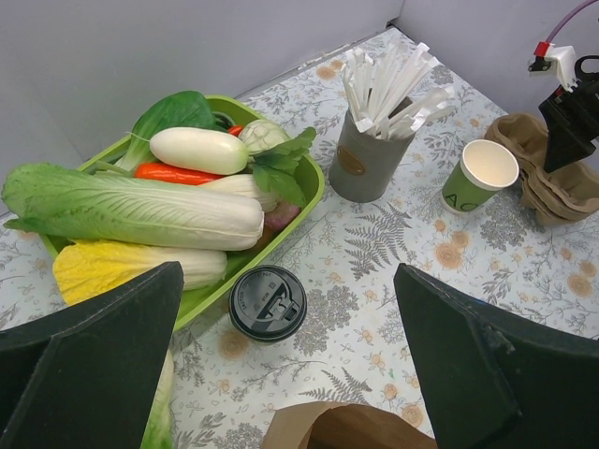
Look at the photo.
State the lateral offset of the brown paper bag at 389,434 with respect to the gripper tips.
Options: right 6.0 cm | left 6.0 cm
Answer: right 6.0 cm
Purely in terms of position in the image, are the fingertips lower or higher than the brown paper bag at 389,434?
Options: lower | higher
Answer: higher
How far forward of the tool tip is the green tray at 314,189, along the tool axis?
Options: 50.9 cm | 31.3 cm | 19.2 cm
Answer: 31.3 cm
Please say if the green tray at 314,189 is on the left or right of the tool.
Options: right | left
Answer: right
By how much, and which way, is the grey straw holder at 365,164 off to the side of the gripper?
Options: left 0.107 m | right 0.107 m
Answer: right 0.107 m
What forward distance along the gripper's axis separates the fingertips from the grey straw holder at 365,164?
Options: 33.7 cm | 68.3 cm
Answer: 33.7 cm
